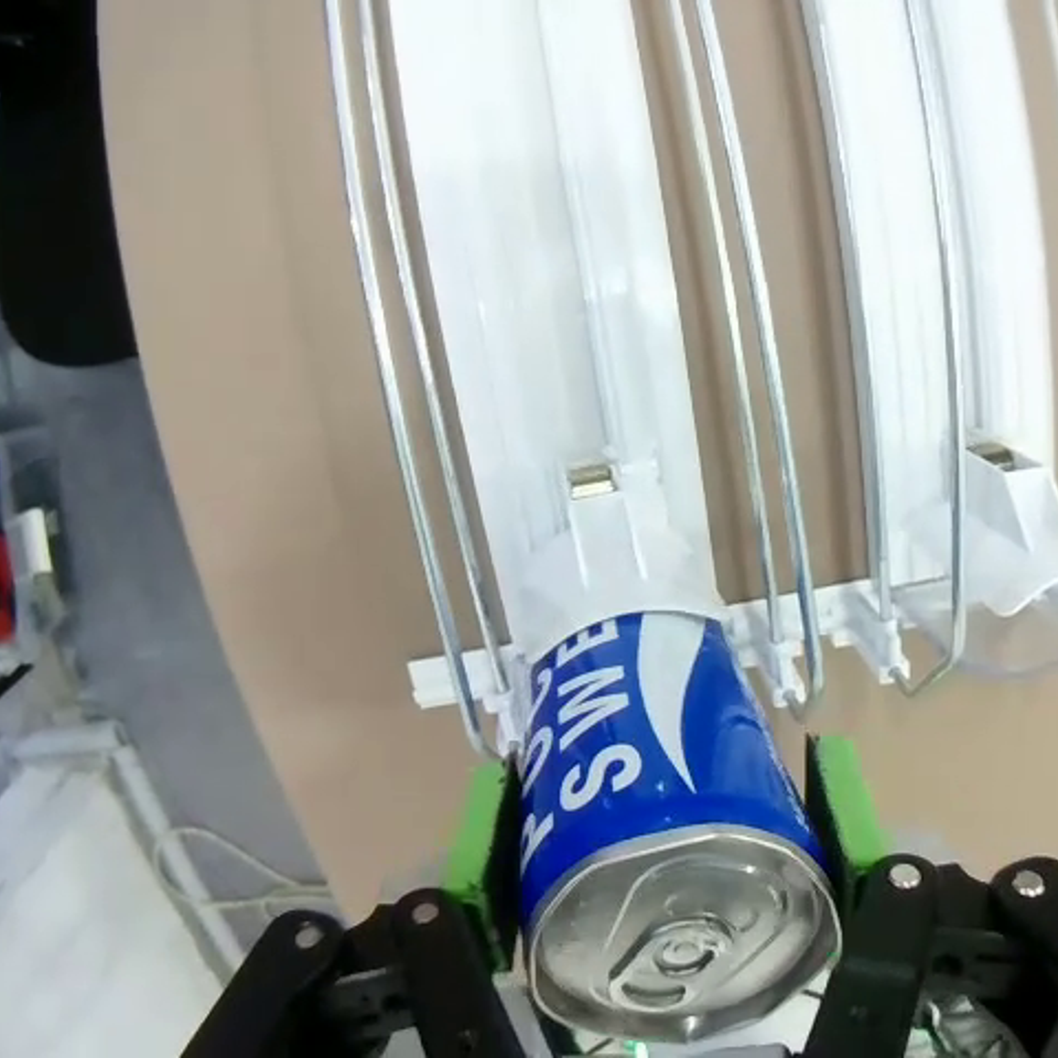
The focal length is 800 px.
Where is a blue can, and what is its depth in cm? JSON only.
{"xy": [673, 891], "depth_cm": 10.3}
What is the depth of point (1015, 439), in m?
0.234
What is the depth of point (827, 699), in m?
0.270
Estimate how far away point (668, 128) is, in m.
0.202
